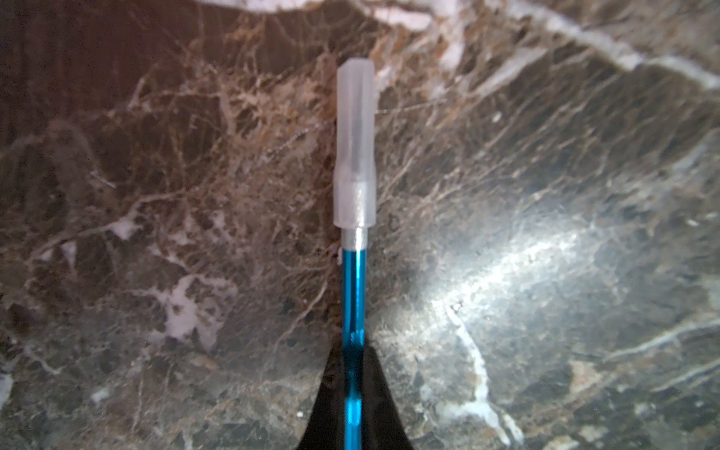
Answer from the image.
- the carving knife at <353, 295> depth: 0.084 metres
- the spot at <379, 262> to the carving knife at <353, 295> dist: 0.014 metres
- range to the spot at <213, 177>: 0.081 metres
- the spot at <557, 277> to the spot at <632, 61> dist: 0.063 metres
